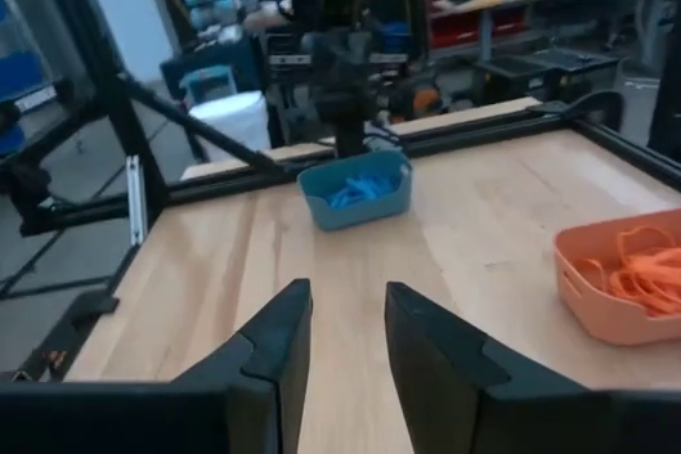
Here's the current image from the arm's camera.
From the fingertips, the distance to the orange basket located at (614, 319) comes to 31.0 cm.
